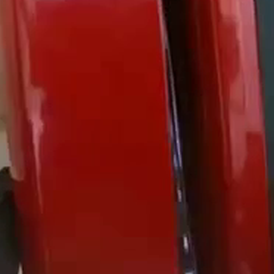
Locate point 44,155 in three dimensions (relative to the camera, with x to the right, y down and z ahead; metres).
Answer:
(-0.014, 0.003, 0.072)

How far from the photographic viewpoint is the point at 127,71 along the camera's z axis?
0.070m

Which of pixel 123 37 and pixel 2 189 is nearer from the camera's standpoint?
pixel 123 37

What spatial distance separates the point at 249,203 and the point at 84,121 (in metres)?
0.027

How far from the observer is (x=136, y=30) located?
0.069 m

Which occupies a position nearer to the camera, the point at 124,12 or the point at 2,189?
the point at 124,12

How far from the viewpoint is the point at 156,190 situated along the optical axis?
0.075 m

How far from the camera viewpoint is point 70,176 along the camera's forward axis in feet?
0.238

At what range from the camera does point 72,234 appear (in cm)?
7.5

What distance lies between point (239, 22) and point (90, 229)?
3.8 cm

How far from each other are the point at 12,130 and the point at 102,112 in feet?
0.049

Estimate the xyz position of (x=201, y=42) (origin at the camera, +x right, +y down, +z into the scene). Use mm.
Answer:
(9, -14, 68)

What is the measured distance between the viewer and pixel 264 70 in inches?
2.66

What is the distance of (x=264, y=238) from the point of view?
0.073m

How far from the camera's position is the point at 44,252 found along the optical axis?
0.075 m

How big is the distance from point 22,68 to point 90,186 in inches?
0.81

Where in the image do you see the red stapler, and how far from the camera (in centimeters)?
[130, 102], 7.1 centimeters
